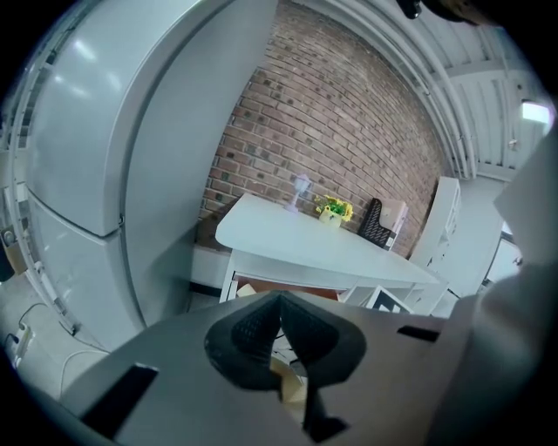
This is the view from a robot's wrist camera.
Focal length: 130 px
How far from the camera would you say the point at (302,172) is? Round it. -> Maybe 30 inches.
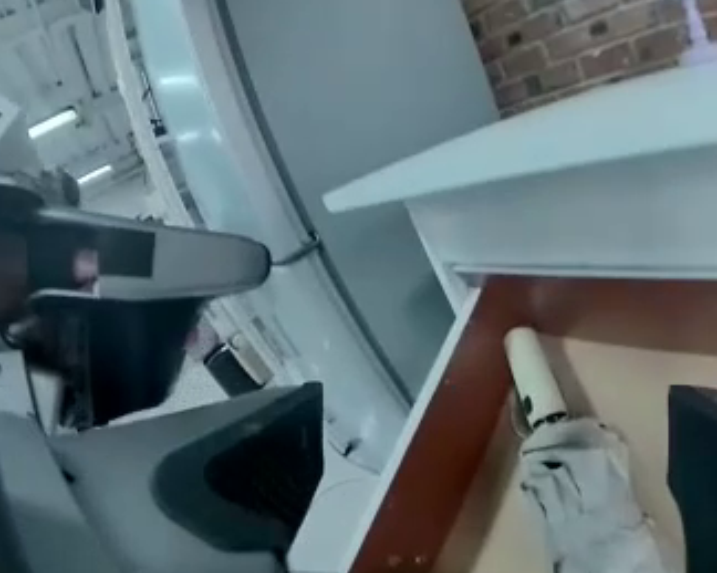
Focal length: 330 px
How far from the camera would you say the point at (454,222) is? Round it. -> Maybe 10 inches.
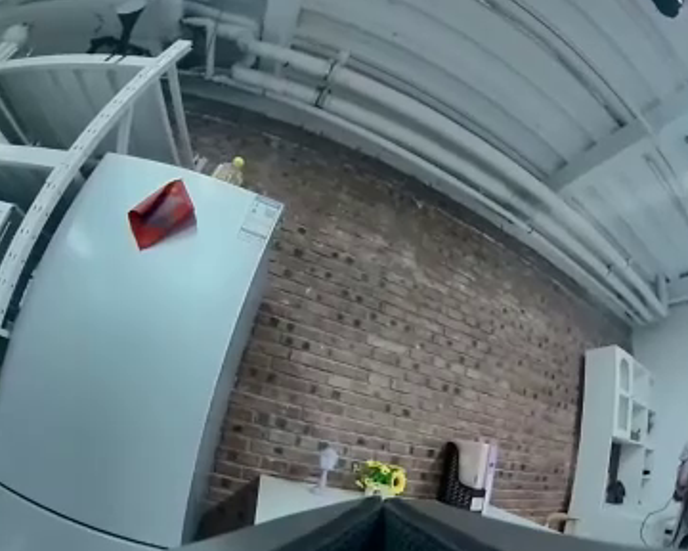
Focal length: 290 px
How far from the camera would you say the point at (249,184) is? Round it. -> Maybe 64 inches.
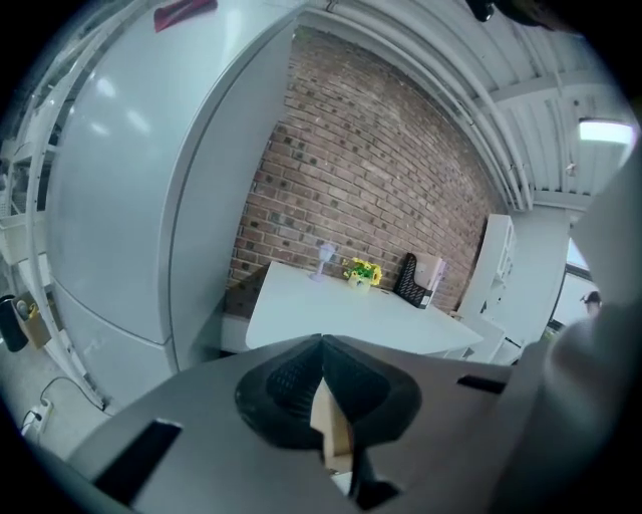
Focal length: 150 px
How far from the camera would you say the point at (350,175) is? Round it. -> Maybe 33 inches.
